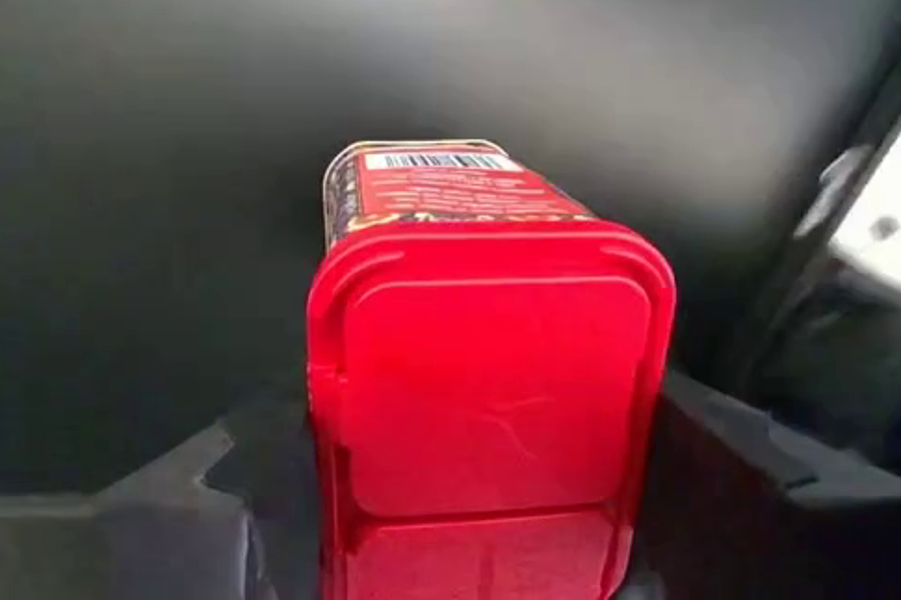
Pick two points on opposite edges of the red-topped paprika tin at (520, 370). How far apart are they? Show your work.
True size ≈ 4.8 cm
Edges: (309, 370), (662, 370)
Apparent size = 662 − 309 = 353 px
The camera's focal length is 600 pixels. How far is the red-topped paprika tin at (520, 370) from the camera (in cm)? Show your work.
Distance from the camera = focal length × true size ÷ apparent size = 600 × 4.8 ÷ 353 = 8.2 cm
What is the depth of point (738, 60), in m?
0.191
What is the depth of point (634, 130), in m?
0.195
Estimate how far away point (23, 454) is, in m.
0.206
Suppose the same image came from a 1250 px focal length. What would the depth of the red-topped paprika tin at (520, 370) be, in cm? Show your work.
Distance from the camera = focal length × true size ÷ apparent size = 1250 × 4.8 ÷ 353 = 17.0 cm
